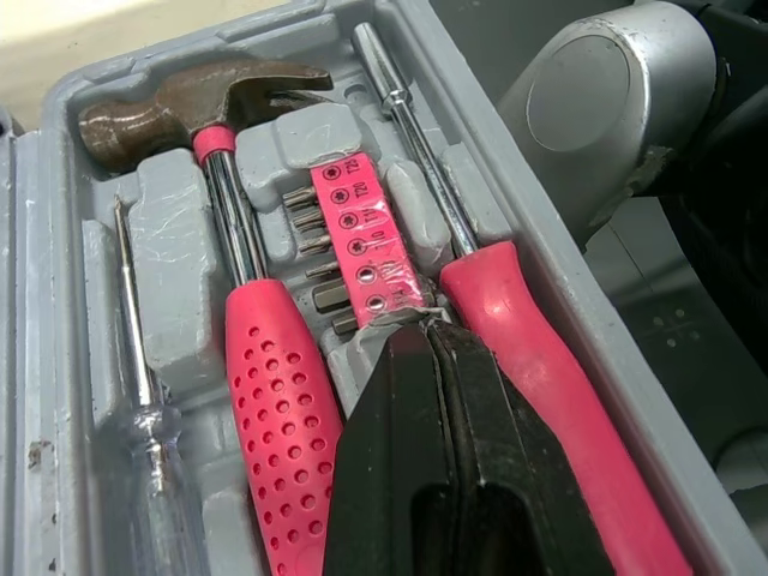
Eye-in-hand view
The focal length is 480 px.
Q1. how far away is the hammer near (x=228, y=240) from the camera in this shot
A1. Approximately 4.3 inches.

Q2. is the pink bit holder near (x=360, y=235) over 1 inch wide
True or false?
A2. False.

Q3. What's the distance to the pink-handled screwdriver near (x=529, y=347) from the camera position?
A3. Approximately 3.5 inches.

